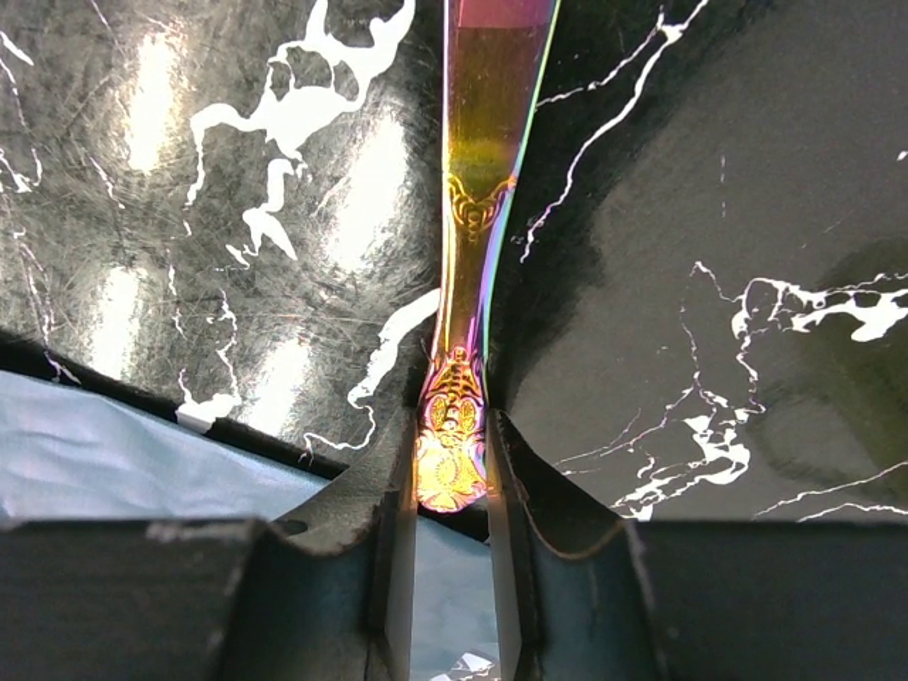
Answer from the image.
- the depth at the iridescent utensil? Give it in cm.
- 8.9 centimeters from the camera.
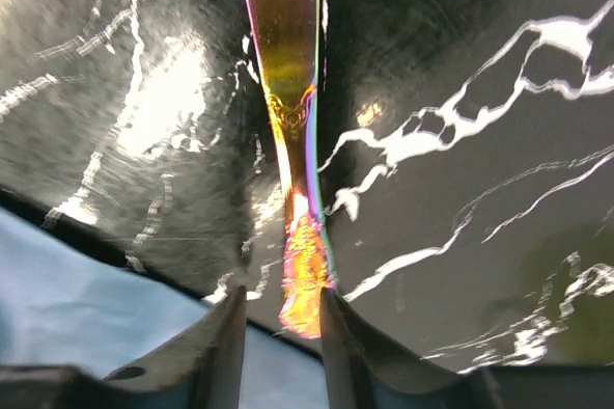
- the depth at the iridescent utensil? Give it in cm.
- 9.7 centimeters from the camera.
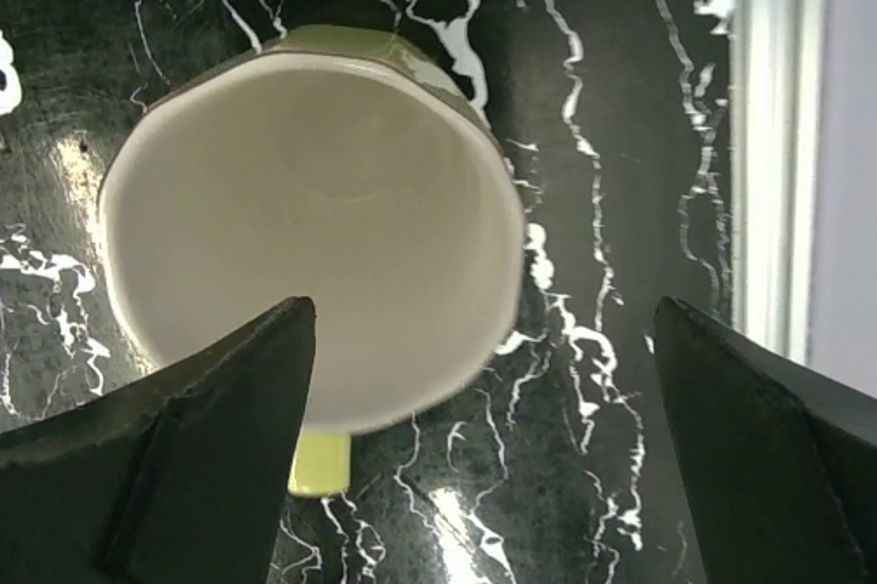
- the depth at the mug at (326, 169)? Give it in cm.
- 23.9 centimeters from the camera.
